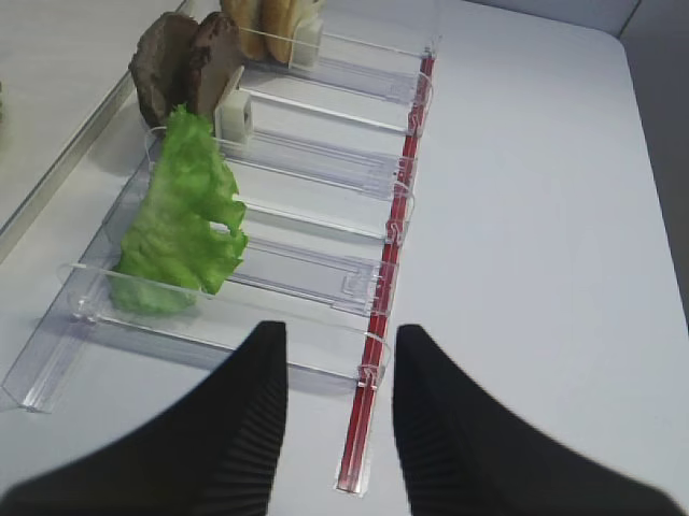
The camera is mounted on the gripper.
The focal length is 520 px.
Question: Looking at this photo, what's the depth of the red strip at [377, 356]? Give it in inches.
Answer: 12.2 inches

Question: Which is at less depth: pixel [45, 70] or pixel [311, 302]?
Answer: pixel [311, 302]

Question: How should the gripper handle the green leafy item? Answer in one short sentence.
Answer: Grip it lightly so the soft leaf isn't crushed or torn.

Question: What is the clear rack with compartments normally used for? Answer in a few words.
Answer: Holding items in separate slots

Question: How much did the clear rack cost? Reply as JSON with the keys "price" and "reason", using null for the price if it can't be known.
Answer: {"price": null, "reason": "The photo doesn't show what the rack cost."}

